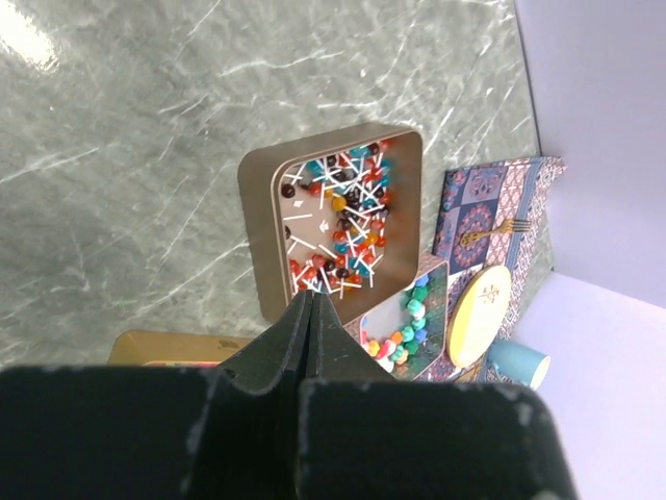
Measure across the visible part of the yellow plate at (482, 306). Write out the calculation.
Actual size: about 20.4 cm
Edges: (456, 366), (500, 266)
Size in the image = sqrt((500 - 456)^2 + (366 - 266)^2) = 109 px
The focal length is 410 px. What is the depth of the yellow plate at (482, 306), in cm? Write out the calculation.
Distance = focal length * actual size / size in the image = 410 * 20.4 / 109 = 76.7 cm
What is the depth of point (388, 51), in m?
0.424
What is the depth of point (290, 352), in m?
0.089
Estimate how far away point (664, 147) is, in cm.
61.1
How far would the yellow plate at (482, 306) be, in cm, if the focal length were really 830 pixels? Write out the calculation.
Distance = focal length * actual size / size in the image = 830 * 20.4 / 109 = 155.3 cm
